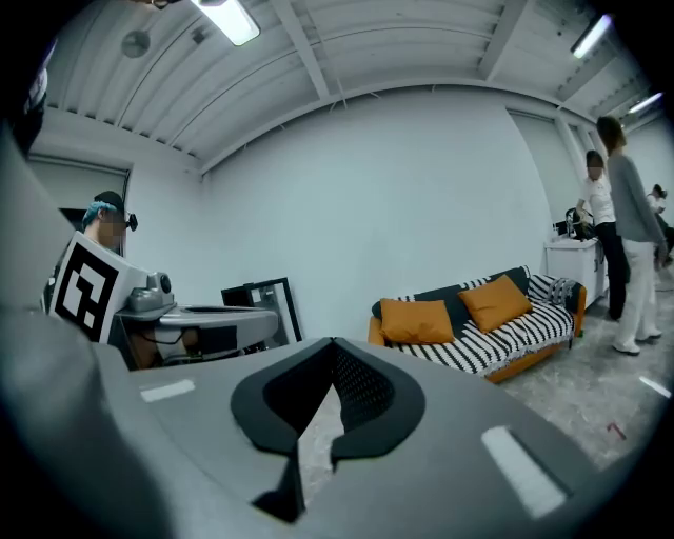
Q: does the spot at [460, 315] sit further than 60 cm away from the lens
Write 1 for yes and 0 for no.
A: 1
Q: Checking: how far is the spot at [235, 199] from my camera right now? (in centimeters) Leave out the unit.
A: 171.0
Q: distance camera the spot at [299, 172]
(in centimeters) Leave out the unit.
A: 148.5
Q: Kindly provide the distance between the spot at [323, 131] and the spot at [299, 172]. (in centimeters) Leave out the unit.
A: 53.3
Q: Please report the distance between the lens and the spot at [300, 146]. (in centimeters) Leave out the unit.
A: 146.5
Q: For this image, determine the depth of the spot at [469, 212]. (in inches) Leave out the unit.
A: 44.6
